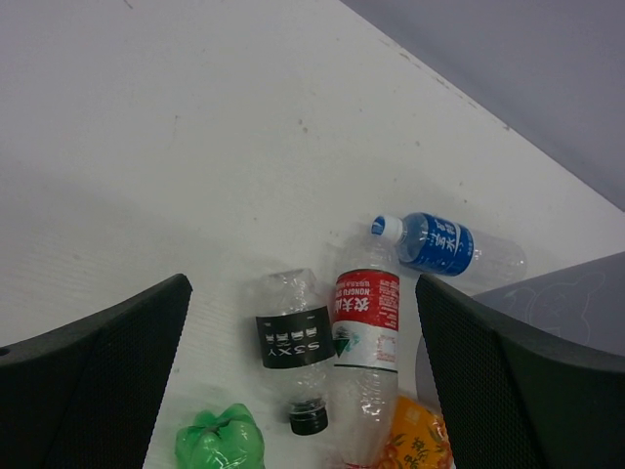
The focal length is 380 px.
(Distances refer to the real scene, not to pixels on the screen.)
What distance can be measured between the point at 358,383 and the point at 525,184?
1.626 ft

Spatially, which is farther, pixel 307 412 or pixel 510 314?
pixel 510 314

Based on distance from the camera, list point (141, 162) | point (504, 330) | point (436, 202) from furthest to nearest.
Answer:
point (436, 202)
point (141, 162)
point (504, 330)

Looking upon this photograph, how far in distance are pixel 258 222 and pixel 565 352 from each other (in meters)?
0.325

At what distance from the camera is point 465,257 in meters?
0.423

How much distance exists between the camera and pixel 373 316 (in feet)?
1.108

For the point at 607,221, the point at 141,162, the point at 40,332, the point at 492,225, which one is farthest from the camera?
the point at 607,221

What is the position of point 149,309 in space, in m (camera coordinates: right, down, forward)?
(-0.052, 0.022, 0.118)

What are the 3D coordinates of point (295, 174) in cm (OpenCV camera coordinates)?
(-2.6, -6.9, 41.5)

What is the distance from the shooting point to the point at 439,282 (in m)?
0.129

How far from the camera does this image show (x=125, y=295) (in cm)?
30.2

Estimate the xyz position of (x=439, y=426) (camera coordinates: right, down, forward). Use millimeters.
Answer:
(105, 164, 327)

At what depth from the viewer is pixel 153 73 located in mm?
368

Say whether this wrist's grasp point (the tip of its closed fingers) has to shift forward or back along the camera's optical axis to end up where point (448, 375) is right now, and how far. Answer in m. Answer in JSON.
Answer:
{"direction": "back", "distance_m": 0.034}

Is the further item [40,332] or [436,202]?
[436,202]

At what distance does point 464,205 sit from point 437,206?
0.180ft

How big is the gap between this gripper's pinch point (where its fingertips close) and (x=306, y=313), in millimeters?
162

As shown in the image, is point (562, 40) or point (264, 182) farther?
point (562, 40)

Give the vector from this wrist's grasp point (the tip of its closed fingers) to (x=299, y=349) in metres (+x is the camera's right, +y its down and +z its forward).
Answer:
(-0.007, 0.064, 0.152)

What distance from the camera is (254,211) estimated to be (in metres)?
0.379

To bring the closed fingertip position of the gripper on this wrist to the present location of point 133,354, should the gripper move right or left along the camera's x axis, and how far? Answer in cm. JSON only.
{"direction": "left", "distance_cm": 4.4}

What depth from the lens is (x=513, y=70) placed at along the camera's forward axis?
0.605 m

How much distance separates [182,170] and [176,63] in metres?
0.119

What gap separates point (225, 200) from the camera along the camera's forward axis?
0.367m

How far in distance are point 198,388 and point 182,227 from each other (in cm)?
13.8

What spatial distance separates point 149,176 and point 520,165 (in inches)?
23.15

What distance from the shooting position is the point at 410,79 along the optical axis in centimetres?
56.5
